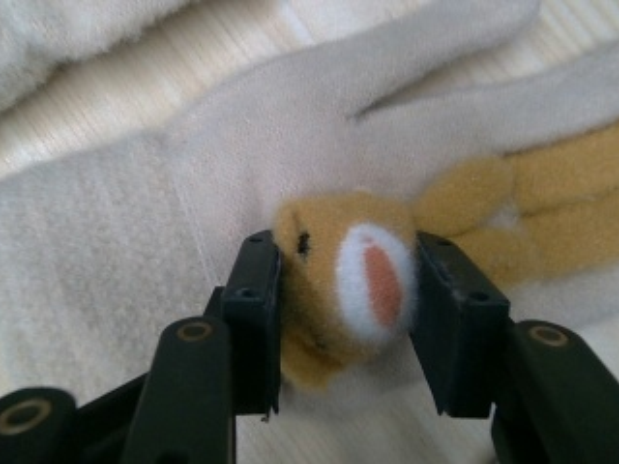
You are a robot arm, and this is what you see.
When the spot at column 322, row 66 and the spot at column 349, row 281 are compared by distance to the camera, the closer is the spot at column 349, row 281.
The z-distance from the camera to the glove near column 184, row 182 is eleven centimetres.
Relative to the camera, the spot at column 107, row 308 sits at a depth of twelve centimetres.
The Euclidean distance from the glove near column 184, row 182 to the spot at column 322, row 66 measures five centimetres.
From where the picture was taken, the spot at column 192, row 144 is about eleven centimetres away.
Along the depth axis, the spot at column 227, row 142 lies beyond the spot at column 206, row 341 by three centimetres.
